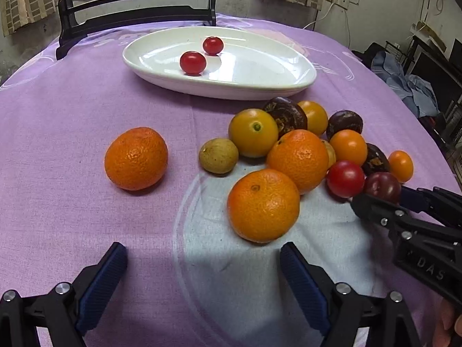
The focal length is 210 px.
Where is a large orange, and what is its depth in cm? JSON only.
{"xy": [263, 205], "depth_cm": 10.2}
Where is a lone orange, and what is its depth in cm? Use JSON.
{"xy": [136, 158], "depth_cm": 12.0}
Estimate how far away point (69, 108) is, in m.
0.194
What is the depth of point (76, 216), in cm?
12.7
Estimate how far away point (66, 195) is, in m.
0.135
